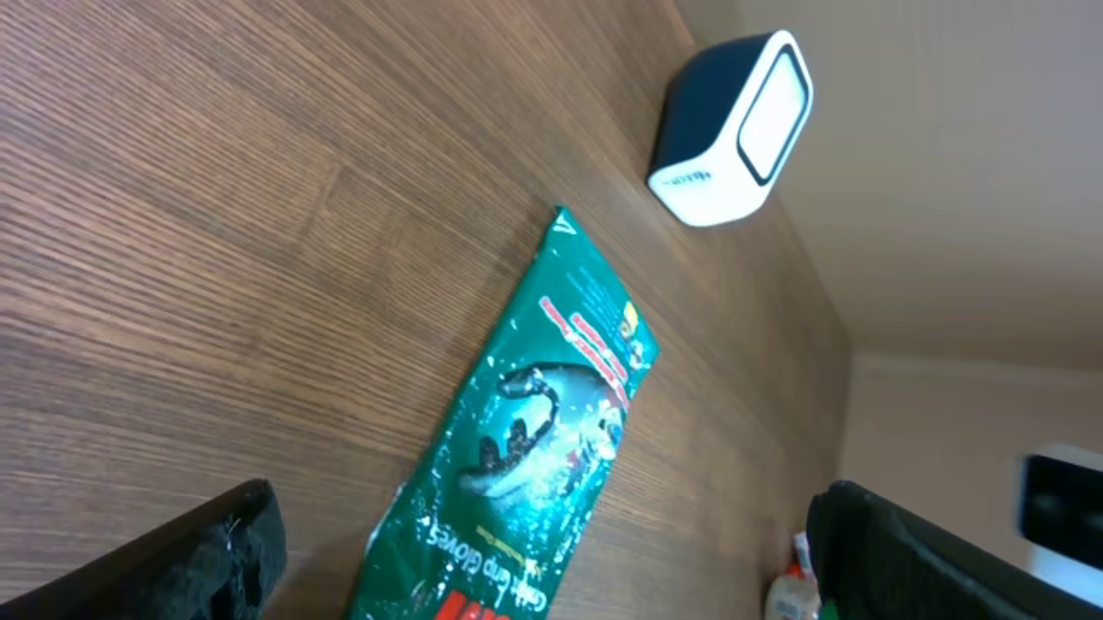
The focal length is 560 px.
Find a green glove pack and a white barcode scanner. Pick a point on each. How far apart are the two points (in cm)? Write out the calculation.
Green glove pack: pixel (476, 536), depth ~ 26.9 cm
White barcode scanner: pixel (736, 105), depth ~ 36.8 cm
Difference in the image plane ~ 29.1 cm
Depth difference = 36.8 - 26.9 = 9.9 cm
Straight-line distance = sqrt(difference in the image plane**2 + depth difference**2) = sqrt(29.1**2 + 9.9**2) = 30.7 cm
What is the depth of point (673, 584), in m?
0.463
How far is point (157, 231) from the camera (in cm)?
18.0
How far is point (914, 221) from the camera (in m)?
0.600
